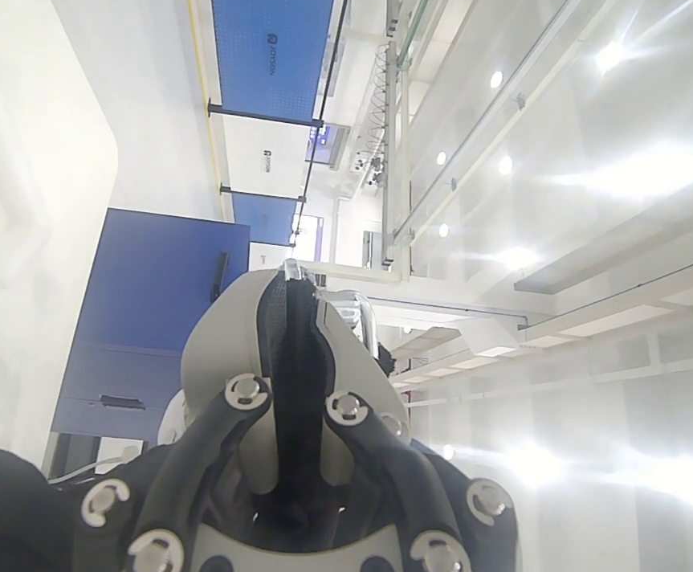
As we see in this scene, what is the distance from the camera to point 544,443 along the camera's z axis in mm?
5327

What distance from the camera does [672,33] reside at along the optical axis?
3489mm

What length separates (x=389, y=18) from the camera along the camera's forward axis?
5.70 m

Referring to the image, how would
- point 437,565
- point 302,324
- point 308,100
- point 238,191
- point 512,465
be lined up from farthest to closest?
point 512,465 > point 238,191 > point 308,100 > point 302,324 > point 437,565

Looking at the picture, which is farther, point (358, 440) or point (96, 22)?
point (96, 22)

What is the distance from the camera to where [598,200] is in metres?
4.40

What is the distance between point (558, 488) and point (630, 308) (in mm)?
2458

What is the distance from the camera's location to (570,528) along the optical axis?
184.62 inches

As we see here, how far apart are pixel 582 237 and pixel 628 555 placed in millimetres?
3503

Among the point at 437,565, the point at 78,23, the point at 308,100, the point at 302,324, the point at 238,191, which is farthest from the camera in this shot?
the point at 238,191

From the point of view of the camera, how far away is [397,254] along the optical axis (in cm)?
664.1

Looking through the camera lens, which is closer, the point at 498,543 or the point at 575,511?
the point at 498,543

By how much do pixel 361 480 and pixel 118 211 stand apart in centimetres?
105.8

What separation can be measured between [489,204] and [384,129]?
2195 millimetres

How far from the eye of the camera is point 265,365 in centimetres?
10.2

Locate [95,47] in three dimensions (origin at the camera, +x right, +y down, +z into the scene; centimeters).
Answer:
(-108.3, -103.9, 155.6)

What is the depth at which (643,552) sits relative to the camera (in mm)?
4091

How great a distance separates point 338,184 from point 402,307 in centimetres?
254.3

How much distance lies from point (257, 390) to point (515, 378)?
666.5 centimetres

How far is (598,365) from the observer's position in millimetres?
4956

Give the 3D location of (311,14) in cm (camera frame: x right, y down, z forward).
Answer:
(-25.3, -199.8, 286.7)

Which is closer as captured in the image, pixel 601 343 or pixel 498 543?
pixel 498 543

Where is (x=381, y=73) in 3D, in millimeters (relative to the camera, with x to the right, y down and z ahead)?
(542, -3289, 6160)
